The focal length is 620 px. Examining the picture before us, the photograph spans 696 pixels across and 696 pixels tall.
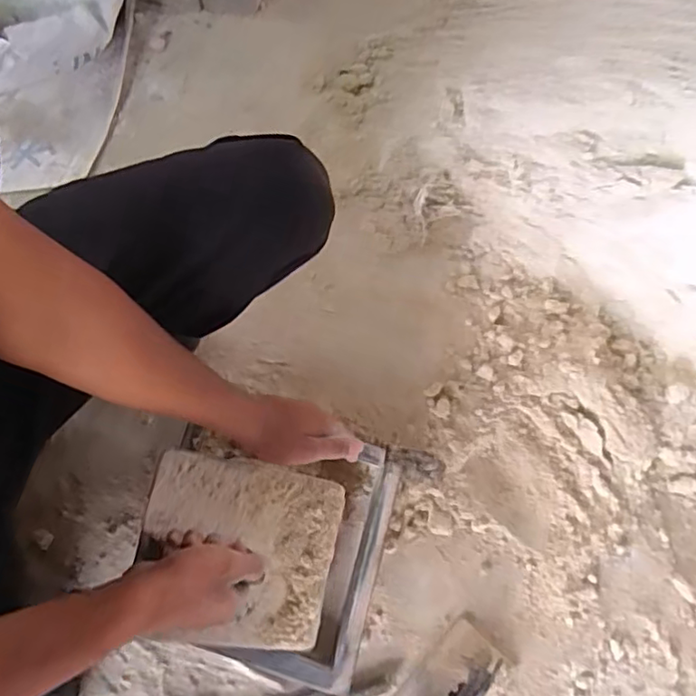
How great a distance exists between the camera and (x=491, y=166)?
84.7 centimetres

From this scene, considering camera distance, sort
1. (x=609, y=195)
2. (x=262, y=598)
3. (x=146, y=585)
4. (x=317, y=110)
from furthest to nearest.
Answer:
1. (x=317, y=110)
2. (x=609, y=195)
3. (x=262, y=598)
4. (x=146, y=585)

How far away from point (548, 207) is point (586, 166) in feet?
0.221

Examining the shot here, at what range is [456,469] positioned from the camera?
2.713 ft

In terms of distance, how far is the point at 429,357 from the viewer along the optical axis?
865 mm

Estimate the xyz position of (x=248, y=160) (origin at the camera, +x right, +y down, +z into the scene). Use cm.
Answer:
(-7.9, -14.7, 47.0)

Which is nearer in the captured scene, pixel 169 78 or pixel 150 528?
pixel 150 528

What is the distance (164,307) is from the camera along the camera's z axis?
0.488 meters

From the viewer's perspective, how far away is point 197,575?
0.474 m

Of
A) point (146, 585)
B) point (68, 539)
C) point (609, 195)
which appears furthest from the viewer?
point (609, 195)

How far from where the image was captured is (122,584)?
17.66 inches

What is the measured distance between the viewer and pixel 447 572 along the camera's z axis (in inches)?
32.38

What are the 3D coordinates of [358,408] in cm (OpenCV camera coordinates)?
(0.9, 7.8, 83.4)

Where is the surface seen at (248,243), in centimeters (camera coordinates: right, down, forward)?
(-7.8, -8.1, 46.4)

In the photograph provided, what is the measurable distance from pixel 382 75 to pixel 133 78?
36.8cm

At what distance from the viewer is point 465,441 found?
0.828 metres

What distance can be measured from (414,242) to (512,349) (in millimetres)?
198

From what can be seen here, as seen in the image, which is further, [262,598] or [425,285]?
[425,285]

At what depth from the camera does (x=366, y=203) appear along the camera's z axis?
88.5 cm

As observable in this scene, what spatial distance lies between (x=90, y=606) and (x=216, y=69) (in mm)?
758

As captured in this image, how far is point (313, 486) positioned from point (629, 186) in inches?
20.54

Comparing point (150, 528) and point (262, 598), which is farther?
point (262, 598)

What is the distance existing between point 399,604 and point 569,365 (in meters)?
0.368
